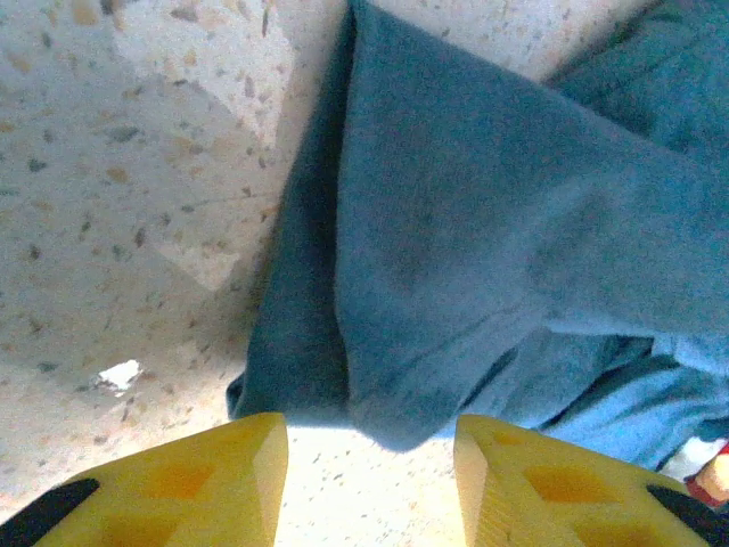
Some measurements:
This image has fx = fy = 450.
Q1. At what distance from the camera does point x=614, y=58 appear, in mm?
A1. 109

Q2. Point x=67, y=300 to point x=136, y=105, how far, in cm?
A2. 3.5

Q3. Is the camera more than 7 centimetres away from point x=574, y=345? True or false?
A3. True.

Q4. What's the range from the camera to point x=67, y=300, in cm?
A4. 7.5

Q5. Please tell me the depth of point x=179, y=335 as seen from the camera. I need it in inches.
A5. 3.6

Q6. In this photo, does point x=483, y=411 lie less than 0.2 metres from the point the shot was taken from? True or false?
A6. True.

